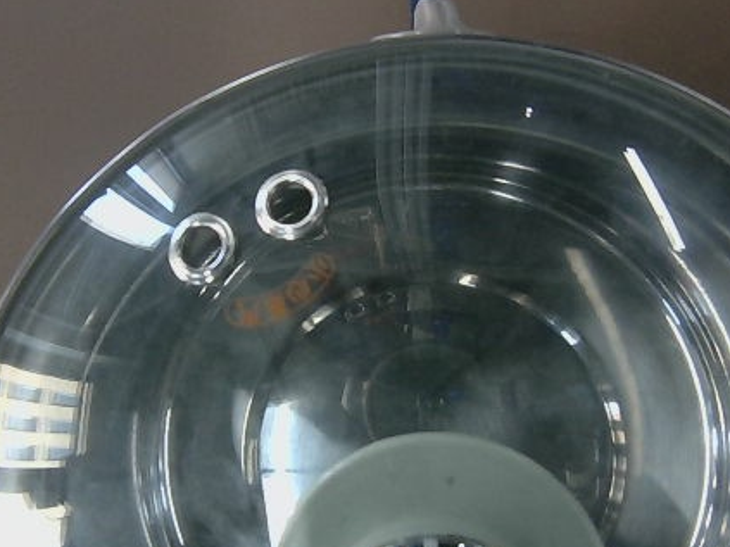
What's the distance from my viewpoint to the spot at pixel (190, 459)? Roughly 24.0 centimetres.
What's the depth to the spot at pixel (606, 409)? It's 23.6 centimetres away.
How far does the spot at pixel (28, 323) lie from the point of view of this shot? 19.9 centimetres from the camera.
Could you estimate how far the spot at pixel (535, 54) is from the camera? Its depth is about 18.6 centimetres.
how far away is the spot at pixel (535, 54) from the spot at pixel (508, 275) approx 7.1 centimetres
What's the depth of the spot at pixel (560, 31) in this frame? Estimated at 31.0 centimetres.
